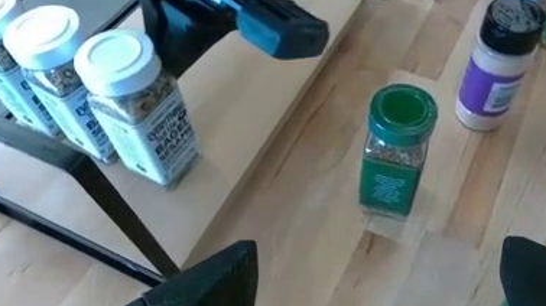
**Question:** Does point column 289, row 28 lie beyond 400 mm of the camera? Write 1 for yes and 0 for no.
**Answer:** 0

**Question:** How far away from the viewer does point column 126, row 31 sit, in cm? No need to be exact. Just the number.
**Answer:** 30

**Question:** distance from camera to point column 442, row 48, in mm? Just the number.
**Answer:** 479

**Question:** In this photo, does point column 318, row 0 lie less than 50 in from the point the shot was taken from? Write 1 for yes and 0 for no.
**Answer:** 1

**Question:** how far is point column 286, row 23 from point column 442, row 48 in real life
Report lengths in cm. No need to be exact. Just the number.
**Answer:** 29

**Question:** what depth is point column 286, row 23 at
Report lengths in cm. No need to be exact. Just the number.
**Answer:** 25

